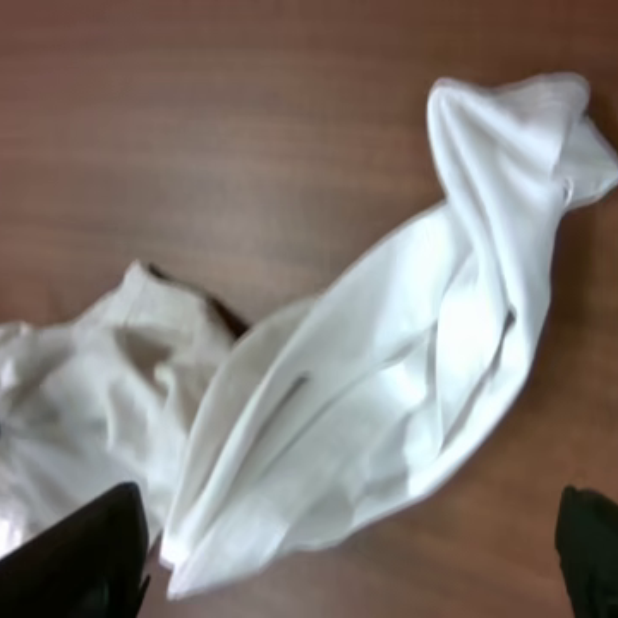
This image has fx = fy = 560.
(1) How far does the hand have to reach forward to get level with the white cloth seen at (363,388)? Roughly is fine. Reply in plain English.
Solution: Along the gripper's pointing direction, the white cloth seen at (363,388) lies ahead of the fingertips by 20 cm.
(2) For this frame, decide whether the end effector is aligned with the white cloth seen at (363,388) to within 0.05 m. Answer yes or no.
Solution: no
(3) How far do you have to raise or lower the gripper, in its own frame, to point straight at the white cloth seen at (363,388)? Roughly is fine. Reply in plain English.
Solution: For the arm to point straight at the white cloth seen at (363,388), its up/down shift in the end effector's frame is 10 cm down.
